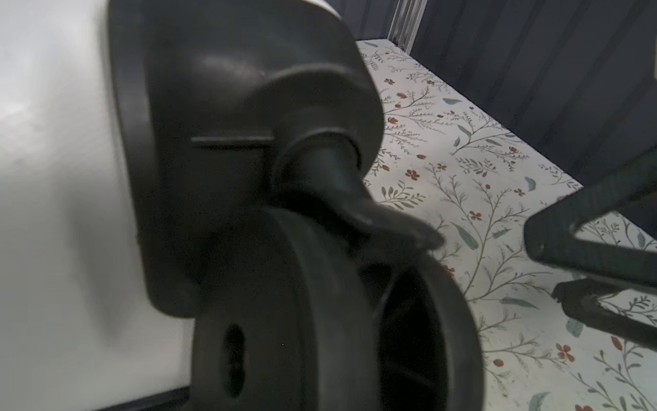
closer to viewer the spot at column 263, row 51 vs the spot at column 449, row 20: the spot at column 263, row 51
depth of the spot at column 397, row 196: 37.7 centimeters
distance camera to the spot at column 212, row 406: 7.0 centimeters
the spot at column 304, row 159 distance from lens: 8.3 centimeters
